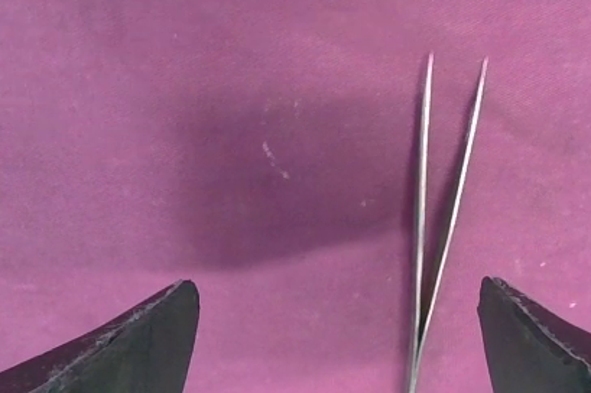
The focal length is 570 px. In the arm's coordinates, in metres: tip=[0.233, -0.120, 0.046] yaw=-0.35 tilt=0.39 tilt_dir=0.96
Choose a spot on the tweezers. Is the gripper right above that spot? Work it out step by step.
Tweezers: pixel (424, 288)
Where the gripper would land: (332, 224)
Offset right in the picture ~ 0.030 m
Offset up in the picture ~ -0.027 m
Picture right, in the arm's axes = (cos(yaw), sin(yaw)) = (cos(-0.35), sin(-0.35)) = (0.939, -0.343)
Picture up, in the arm's axes = (-sin(yaw), cos(yaw)) = (0.343, 0.939)
Move = offset right * picture right + offset up * picture up = 0.030 * (0.939, -0.343) + (-0.027) * (0.343, 0.939) = (0.019, -0.036) m
New position = tip + move = (0.233, -0.120) + (0.019, -0.036) = (0.252, -0.156) m
Distance to move = sqrt(0.019**2 + (-0.036)**2) = 0.041 m
Lined up (within 0.02 m)? 0.041 >= 0.02, so no
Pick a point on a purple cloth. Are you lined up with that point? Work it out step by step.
Purple cloth: pixel (166, 39)
Where the gripper would land: (332, 224)
Offset right in the picture ~ -0.042 m
Offset up in the picture ~ 0.058 m
Picture right, in the arm's axes = (cos(yaw), sin(yaw)) = (cos(-0.35), sin(-0.35)) = (0.939, -0.343)
Picture up, in the arm's axes = (-sin(yaw), cos(yaw)) = (0.343, 0.939)
Move = offset right * picture right + offset up * picture up = -0.042 * (0.939, -0.343) + 0.058 * (0.343, 0.939) = (-0.020, 0.069) m
New position = tip + move = (0.233, -0.120) + (-0.020, 0.069) = (0.213, -0.051) m
Distance to move = sqrt((-0.020)**2 + 0.069**2) = 0.072 m
Lined up (within 0.02 m)? 0.072 >= 0.02, so no
